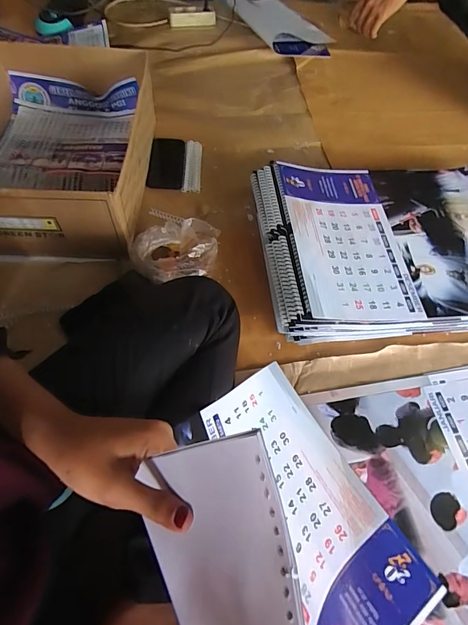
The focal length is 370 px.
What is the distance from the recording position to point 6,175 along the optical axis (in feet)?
2.61

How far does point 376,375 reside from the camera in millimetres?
659

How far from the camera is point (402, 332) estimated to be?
68.0 centimetres

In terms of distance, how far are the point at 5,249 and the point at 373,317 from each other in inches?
27.62

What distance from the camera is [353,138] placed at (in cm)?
95.9

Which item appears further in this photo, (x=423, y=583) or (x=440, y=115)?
(x=440, y=115)

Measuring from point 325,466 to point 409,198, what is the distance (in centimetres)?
58.3

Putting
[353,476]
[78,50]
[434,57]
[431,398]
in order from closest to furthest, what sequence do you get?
[353,476]
[431,398]
[78,50]
[434,57]

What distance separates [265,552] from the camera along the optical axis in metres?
0.20

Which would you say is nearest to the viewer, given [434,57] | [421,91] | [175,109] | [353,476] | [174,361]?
[174,361]

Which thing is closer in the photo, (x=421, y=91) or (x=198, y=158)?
(x=198, y=158)

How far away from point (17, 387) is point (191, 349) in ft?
0.66

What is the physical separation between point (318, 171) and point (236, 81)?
0.48m

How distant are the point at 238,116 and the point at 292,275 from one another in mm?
582

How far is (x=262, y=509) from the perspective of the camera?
20.0cm

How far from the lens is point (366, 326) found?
0.65 meters

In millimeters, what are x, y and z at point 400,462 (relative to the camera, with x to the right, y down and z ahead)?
(259, 231, 593)

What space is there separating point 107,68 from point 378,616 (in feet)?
3.59

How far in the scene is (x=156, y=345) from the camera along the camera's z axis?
47.5 centimetres

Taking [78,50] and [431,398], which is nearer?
[431,398]

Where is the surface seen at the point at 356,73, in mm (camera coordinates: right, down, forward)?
(376, -737, 1096)

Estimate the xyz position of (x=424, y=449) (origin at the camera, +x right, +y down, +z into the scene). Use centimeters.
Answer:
(30.3, 21.6, 60.5)

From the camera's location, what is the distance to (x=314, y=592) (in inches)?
18.48
